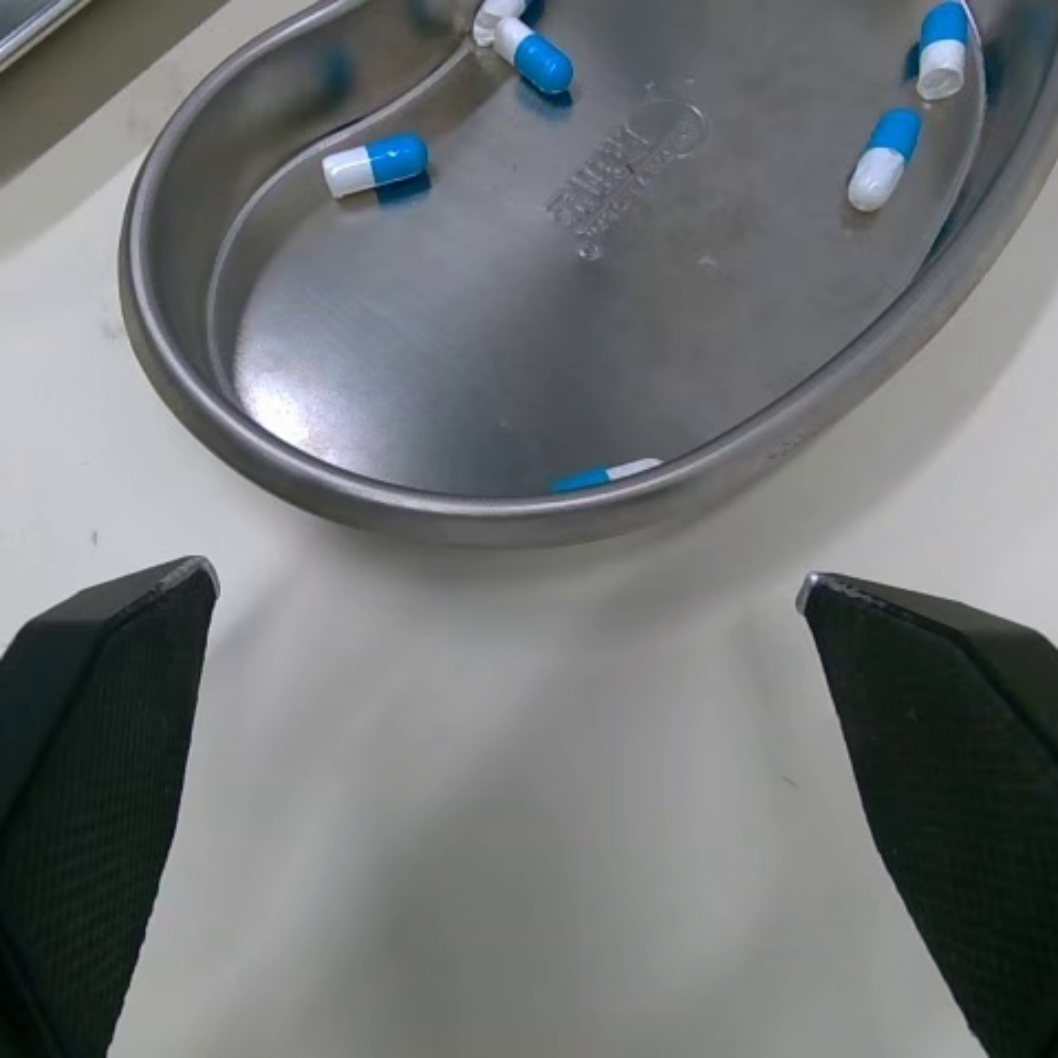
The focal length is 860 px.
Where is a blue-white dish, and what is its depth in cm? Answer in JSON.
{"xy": [470, 329], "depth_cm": 14.9}
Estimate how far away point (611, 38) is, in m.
0.17
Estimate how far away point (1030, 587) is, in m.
0.13
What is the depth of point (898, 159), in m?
0.15
